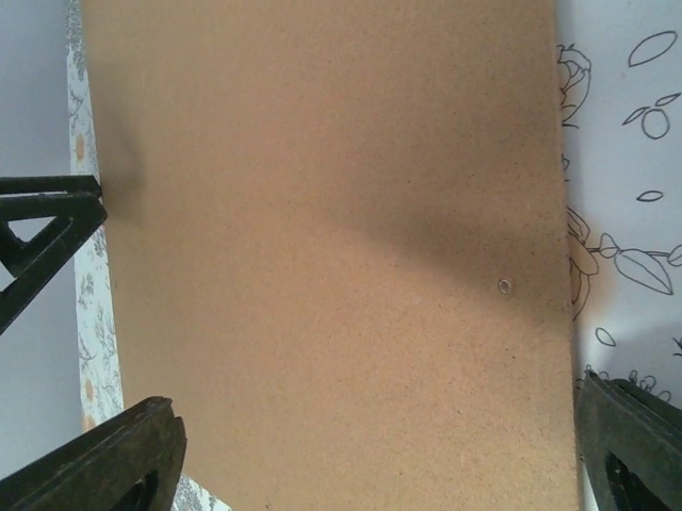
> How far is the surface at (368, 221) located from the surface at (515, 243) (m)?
0.048 m
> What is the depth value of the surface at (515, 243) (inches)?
4.1 in
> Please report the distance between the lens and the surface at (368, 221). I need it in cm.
13.9 cm
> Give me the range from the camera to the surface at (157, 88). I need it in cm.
24.4 cm
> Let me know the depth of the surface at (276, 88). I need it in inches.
6.6 in
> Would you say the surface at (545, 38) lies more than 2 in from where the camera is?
yes
